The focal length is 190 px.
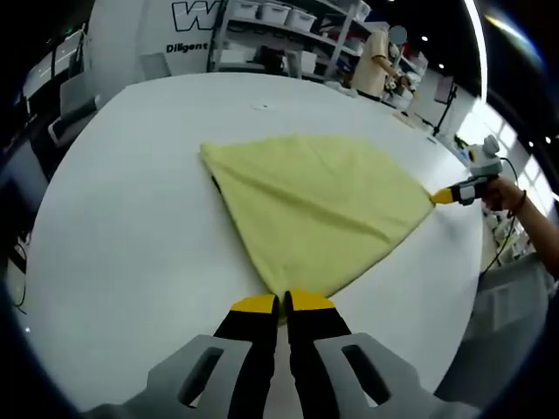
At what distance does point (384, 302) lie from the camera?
141 mm

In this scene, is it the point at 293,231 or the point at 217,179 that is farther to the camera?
the point at 217,179

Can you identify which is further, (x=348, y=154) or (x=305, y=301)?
(x=348, y=154)

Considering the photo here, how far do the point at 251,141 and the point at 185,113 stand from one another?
0.187 meters

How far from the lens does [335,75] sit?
6.976 feet

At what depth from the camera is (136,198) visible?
0.499ft

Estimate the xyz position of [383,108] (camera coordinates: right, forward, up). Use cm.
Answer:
(74.3, 108.2, 74.8)

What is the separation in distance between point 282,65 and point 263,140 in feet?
6.863

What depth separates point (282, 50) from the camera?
6.451 ft

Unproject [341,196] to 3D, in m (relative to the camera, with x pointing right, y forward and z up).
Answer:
(0.068, 0.210, 0.015)

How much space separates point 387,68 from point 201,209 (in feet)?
5.313

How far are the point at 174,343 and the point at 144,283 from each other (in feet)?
0.172

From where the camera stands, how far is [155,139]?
8.94 inches

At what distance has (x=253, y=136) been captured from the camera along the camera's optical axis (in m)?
0.279

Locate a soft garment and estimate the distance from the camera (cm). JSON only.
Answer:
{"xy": [319, 214], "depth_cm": 18.3}

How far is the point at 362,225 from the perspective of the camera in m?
0.187

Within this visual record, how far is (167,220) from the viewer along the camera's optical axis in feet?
0.486

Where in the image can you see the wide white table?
(122, 219)

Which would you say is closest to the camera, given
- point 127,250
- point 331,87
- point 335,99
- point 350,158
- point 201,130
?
point 127,250
